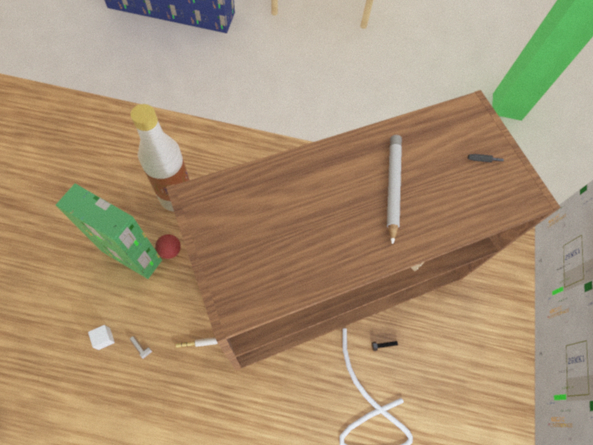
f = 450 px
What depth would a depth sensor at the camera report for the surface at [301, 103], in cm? approximately 172 centimetres
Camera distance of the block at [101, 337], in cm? approximately 66 centimetres
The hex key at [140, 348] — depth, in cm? approximately 67 centimetres
